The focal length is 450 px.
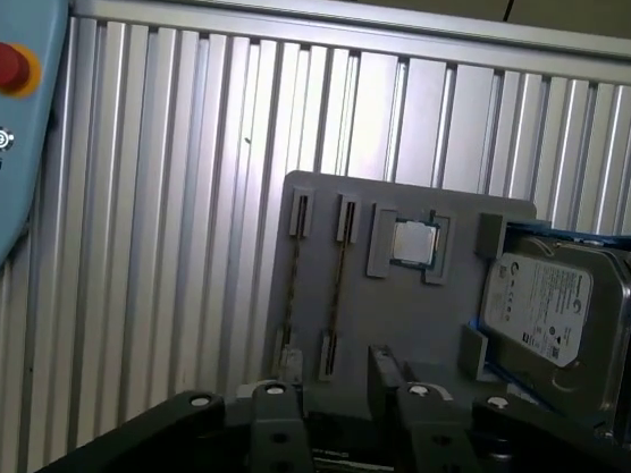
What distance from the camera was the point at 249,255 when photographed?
1.198 feet

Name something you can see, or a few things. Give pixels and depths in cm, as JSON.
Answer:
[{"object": "small square processor", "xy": [414, 242], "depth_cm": 35.6}, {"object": "grey parts holder", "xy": [394, 321], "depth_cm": 36.9}]

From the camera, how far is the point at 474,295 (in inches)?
14.58

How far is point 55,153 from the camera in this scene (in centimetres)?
34.9

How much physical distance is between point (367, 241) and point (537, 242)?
122 mm

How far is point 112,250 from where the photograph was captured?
359mm

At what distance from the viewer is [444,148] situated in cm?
36.6

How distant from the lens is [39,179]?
35.1 cm

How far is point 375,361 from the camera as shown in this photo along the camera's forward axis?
0.144m

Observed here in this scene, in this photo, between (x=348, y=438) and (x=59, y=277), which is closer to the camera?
(x=348, y=438)

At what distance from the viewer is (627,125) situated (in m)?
0.374

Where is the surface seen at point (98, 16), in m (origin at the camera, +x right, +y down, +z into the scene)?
(-0.169, -0.172, 0.341)

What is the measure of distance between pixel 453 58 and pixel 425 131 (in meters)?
0.062

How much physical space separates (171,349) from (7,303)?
14.1 centimetres

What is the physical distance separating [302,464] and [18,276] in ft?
1.197

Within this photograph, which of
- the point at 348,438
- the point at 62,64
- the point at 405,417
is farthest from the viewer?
the point at 62,64

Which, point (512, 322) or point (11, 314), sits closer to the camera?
point (512, 322)

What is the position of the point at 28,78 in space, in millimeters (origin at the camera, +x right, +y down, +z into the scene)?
(-205, -113, 312)
